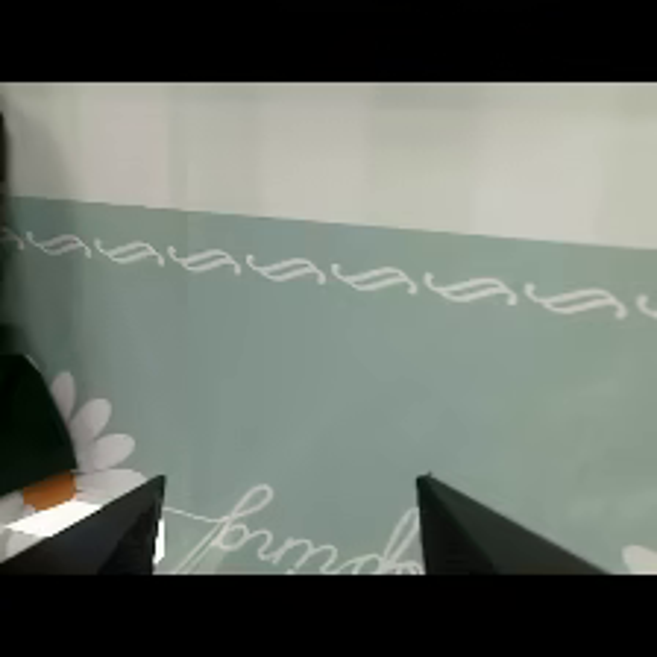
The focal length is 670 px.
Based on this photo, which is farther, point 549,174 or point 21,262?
point 21,262

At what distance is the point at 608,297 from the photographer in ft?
0.757

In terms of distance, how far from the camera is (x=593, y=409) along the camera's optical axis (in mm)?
243

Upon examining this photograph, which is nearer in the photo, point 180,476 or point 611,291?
point 611,291

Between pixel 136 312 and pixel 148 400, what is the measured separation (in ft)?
0.137

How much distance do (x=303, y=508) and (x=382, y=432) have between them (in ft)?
0.177

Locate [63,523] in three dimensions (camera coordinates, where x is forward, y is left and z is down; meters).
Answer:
(0.353, 0.117, 0.083)

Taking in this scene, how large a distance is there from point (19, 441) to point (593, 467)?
253 mm

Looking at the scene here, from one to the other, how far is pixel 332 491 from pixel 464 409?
69 millimetres

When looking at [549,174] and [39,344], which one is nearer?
[549,174]

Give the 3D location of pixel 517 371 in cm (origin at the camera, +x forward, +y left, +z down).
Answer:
(24.9, -8.6, 0.2)

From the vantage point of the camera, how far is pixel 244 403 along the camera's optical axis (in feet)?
0.964

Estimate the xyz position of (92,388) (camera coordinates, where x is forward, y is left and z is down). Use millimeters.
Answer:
(320, 92, 11)

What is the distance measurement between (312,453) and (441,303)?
0.085 metres

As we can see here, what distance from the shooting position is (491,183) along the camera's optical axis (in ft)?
0.764

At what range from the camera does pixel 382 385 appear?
10.59 inches

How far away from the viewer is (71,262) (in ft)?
0.996

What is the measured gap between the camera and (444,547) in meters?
0.173

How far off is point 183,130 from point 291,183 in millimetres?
50

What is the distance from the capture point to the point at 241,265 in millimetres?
275

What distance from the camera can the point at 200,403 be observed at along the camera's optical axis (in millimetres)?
302
